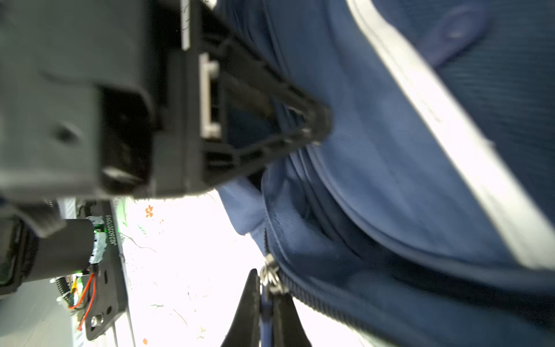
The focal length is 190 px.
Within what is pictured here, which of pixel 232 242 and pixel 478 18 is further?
pixel 232 242

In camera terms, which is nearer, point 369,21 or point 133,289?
point 369,21

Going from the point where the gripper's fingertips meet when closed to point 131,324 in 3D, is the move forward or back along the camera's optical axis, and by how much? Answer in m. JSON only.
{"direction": "forward", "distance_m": 0.115}

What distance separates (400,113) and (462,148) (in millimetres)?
22

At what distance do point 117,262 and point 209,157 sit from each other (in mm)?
256

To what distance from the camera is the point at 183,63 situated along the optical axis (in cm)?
6.3

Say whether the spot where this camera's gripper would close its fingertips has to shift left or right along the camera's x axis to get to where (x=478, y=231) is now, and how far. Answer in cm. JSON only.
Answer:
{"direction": "right", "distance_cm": 6.7}

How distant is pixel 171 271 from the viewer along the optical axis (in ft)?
0.65

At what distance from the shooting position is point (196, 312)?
0.17 meters

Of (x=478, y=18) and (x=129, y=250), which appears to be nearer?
(x=478, y=18)

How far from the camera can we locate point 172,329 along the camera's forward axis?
0.18 m

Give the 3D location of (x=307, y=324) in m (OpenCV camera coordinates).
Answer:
(0.025, 0.097, 0.129)

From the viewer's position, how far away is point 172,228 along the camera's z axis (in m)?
0.21

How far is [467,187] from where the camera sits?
0.06m

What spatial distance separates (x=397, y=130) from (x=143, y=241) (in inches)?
10.42

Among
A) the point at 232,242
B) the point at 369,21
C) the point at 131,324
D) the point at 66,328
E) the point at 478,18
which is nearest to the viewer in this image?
the point at 478,18

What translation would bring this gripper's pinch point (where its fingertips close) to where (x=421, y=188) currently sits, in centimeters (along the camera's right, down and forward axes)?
(5.6, -4.4, -2.4)

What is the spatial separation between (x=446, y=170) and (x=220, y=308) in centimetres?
17.7

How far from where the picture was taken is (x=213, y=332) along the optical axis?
6.33 inches

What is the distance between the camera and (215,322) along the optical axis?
16.2cm

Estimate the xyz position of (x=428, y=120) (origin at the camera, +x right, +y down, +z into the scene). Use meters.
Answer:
(0.057, -0.016, 0.069)

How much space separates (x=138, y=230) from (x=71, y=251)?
0.07 metres

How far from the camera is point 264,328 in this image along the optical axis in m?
0.06

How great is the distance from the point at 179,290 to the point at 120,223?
0.445 feet

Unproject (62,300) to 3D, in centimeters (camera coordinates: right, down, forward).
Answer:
(-29.2, 17.6, 27.6)

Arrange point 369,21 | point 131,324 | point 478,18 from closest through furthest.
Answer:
point 478,18
point 369,21
point 131,324

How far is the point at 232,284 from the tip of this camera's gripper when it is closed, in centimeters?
8.3
